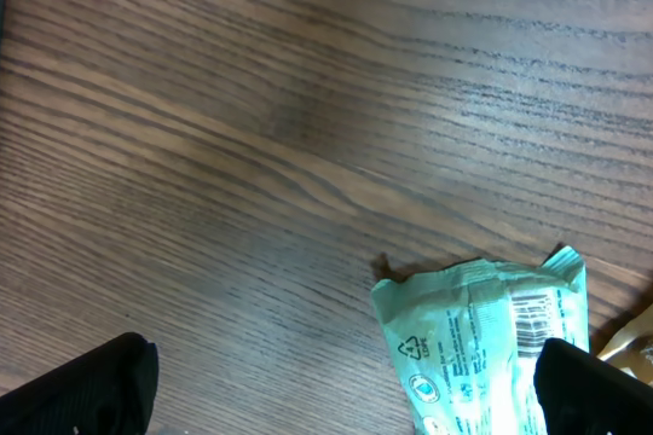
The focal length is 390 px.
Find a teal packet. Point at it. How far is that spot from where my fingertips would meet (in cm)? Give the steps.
Where the fingertips would meet: pixel (334, 357), depth ≈ 9.5 cm
Teal packet: pixel (471, 318), depth ≈ 14.6 cm
Ahead = object depth - fingertip depth = 14.6 - 9.5 = 5.1 cm
Right of the fingertips ≈ 5.0 cm
Down from the fingertips ≈ 0.4 cm
Total distance = √(ahead² + right² + down²) = √(5.1² + 5.0² + 0.4²) = 7.2 cm
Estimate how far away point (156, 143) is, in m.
0.163
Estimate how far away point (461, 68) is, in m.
0.142
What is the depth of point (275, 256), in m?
0.171
